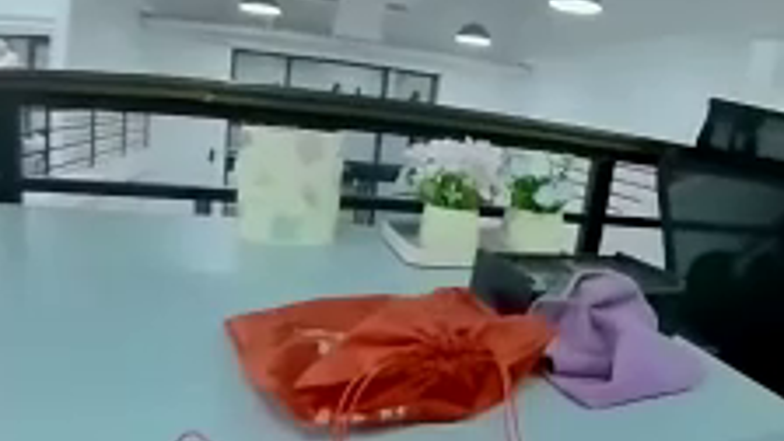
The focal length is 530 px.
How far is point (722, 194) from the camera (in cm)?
127.6
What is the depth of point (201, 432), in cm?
33.3
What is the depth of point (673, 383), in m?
0.489
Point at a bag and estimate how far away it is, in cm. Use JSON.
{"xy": [386, 362], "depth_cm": 33.9}
